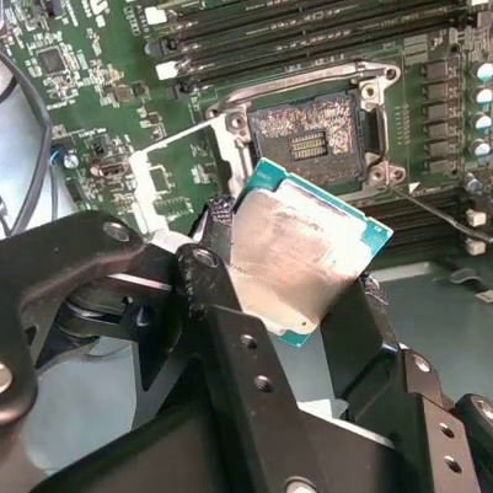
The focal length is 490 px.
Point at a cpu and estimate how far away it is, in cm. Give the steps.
Pixel: (296, 261)
Endpoints: (231, 223), (345, 288)
Size in the image = √((345 - 231)² + (288 - 223)²) = 131 px
Physical size ≈ 4.0 cm
Depth = focal length × physical size / size in the image = 490 × 4.0 / 131 = 15.0 cm
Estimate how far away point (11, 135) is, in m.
0.284
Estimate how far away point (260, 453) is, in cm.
6.5
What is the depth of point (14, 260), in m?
0.081
